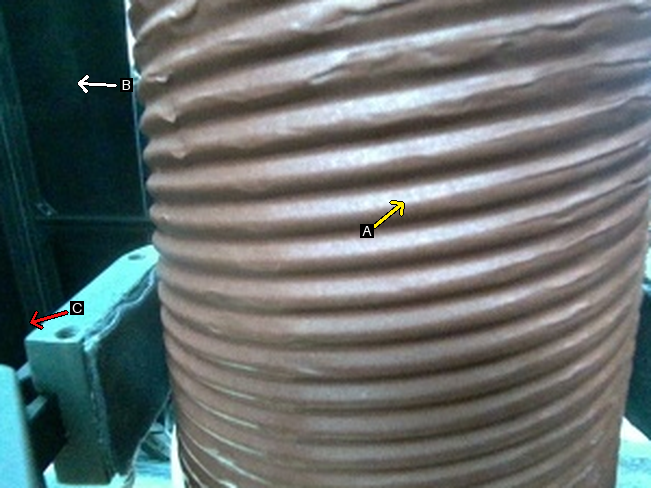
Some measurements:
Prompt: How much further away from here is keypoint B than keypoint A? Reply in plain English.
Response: 1102 mm more distance.

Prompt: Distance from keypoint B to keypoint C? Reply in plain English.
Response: Straight line: 652 mm.

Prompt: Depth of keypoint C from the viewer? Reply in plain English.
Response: Roughly 1303 mm.

